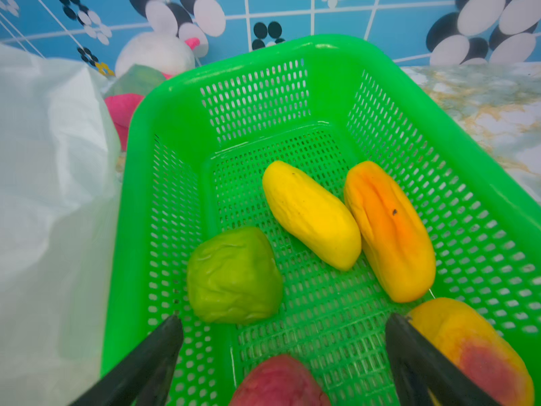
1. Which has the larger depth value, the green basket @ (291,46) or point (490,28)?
Point (490,28), it's more distant.
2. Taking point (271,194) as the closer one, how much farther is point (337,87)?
1.7 inches farther.
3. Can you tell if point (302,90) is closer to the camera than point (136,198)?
No
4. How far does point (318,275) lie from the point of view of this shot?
The depth is 8.8 inches.
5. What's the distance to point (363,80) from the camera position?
About 9.5 inches from the camera.
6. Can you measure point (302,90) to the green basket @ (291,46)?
Roughly 2.0 inches in a straight line.
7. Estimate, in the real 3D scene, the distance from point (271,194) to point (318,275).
Somewhere around 3.5 inches.
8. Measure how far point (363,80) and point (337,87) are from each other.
Best guess: 1.5 inches.
